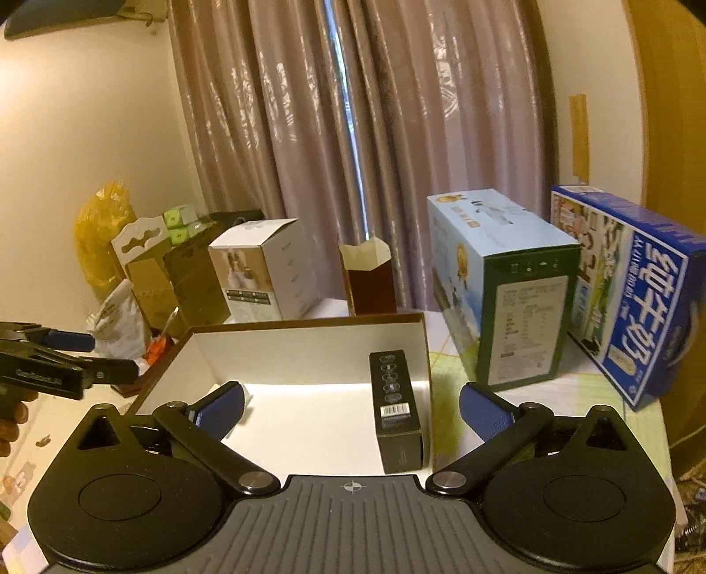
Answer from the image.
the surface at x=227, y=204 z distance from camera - 145.5 centimeters
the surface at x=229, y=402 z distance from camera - 10.8 centimeters
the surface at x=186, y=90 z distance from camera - 125.2 centimeters
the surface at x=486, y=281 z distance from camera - 31.9 centimeters
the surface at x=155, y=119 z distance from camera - 127.6 centimeters
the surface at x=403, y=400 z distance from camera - 32.2 centimeters
